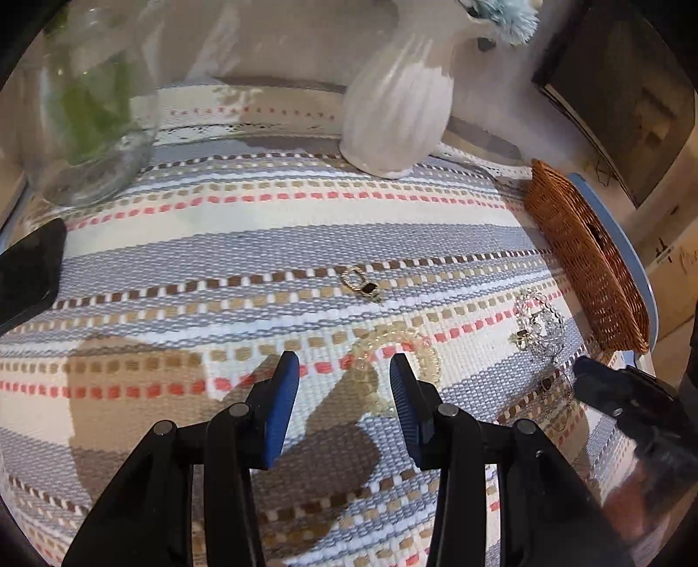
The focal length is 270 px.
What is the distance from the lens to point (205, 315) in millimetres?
127

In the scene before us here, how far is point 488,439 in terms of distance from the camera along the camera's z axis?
6.2cm

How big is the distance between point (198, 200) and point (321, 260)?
0.100m

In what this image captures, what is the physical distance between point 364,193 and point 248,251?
10.8 cm

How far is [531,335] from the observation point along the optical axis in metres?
0.186

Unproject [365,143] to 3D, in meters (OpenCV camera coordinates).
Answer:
(0.015, -0.120, 0.195)

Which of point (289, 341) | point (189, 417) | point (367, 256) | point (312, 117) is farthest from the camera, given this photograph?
point (312, 117)

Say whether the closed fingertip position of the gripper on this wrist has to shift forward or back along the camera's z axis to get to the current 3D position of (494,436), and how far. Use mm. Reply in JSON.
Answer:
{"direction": "back", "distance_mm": 68}

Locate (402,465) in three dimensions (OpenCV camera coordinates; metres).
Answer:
(0.028, 0.090, 0.115)

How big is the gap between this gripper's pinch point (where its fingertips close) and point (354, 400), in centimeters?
2.1

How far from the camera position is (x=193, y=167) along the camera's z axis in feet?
0.582

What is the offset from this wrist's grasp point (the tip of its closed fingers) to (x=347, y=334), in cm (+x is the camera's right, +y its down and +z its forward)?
(0.0, -1.1, 1.5)

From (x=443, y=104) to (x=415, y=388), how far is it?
0.201 meters

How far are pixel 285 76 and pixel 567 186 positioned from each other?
467 millimetres

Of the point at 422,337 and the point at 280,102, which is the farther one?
the point at 280,102

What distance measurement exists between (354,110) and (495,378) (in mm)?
226

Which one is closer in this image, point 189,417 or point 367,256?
point 189,417

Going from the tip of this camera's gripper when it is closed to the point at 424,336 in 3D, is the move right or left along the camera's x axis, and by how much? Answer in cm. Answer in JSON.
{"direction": "right", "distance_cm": 4.7}

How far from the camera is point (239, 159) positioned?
194 mm

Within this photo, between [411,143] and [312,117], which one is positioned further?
[312,117]

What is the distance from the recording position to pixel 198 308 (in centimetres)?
12.8

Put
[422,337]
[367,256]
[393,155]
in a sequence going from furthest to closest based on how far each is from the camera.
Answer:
[393,155] > [367,256] > [422,337]

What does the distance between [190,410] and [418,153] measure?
9.54 inches

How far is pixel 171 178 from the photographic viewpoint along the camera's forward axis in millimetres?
166

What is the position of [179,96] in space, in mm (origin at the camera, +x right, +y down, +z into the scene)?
(-166, -191, 172)

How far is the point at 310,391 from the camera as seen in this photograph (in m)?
0.125

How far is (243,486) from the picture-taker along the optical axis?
49 mm
